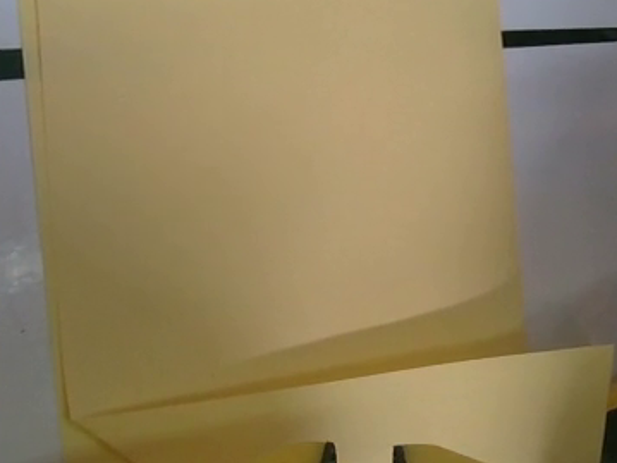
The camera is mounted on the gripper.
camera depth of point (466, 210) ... 139 mm.
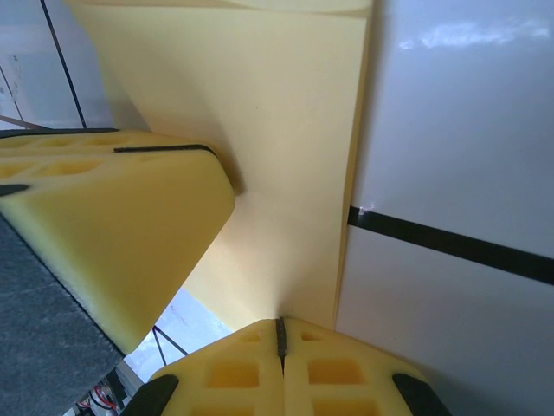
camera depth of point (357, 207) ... 62 mm.
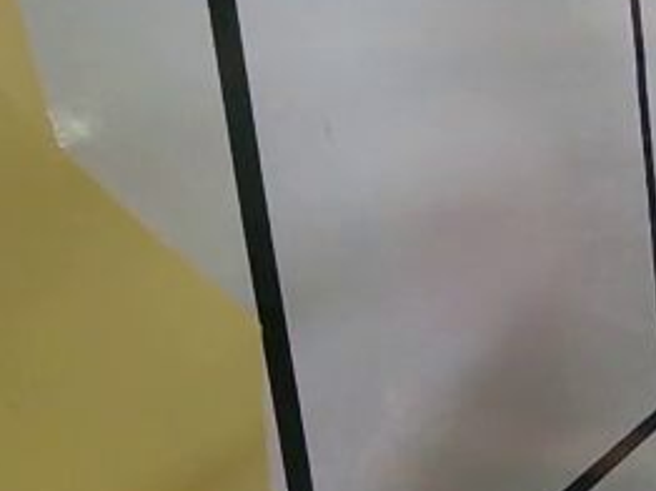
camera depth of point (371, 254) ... 129 mm.
